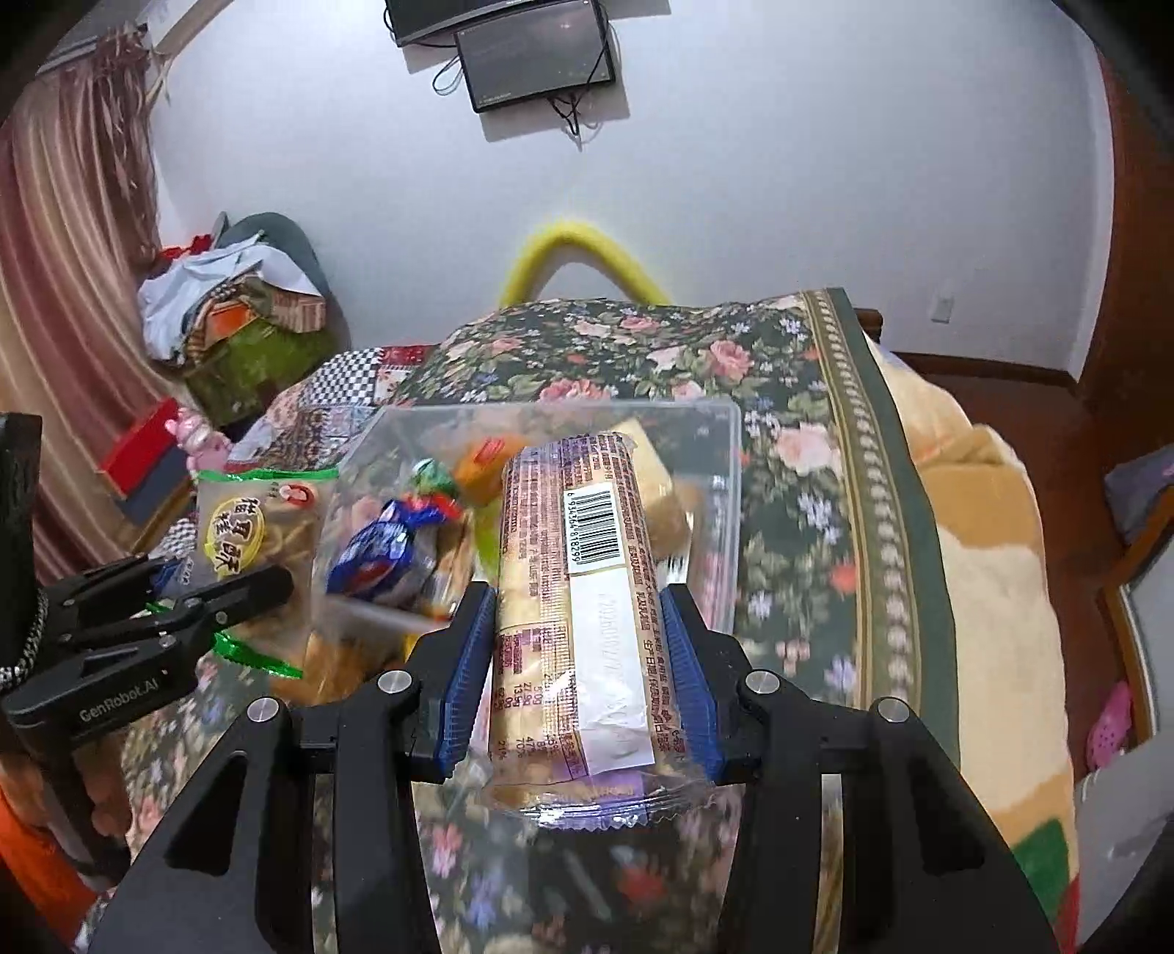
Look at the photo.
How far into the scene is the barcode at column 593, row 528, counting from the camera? around 12.1 cm
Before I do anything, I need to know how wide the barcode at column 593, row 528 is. around 1.4 cm
